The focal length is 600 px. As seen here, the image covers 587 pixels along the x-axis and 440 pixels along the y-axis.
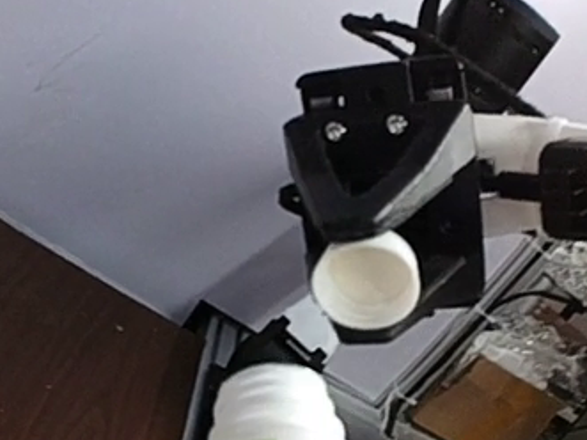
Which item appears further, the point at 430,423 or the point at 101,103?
the point at 430,423

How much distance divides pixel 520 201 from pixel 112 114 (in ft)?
1.919

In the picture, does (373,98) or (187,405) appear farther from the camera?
(187,405)

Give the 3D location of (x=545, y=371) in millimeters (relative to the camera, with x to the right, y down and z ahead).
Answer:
(392, 230, 849)

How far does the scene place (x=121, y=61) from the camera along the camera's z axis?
67.9 cm

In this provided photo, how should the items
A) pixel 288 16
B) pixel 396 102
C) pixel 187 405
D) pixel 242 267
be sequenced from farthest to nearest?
pixel 242 267, pixel 288 16, pixel 187 405, pixel 396 102

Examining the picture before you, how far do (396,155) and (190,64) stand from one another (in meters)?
0.533

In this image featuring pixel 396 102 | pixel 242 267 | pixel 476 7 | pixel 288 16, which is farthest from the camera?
pixel 242 267

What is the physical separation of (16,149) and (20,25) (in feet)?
0.527

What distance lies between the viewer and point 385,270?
146 mm

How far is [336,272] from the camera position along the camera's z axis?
14.8 centimetres

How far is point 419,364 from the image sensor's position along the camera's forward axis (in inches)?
32.51

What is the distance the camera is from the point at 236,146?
719 millimetres

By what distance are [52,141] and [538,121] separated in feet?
2.099

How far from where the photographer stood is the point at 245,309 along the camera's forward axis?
800 millimetres

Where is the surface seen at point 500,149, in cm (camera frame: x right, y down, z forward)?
(7.9, -2.7, 21.7)

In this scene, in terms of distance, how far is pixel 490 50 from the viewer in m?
0.264

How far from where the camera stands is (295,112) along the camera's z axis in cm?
70.4

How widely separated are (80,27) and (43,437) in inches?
18.34

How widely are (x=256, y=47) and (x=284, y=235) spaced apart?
238 mm

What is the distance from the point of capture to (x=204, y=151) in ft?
2.364

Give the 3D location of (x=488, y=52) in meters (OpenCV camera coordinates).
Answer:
(0.091, -0.080, 0.264)
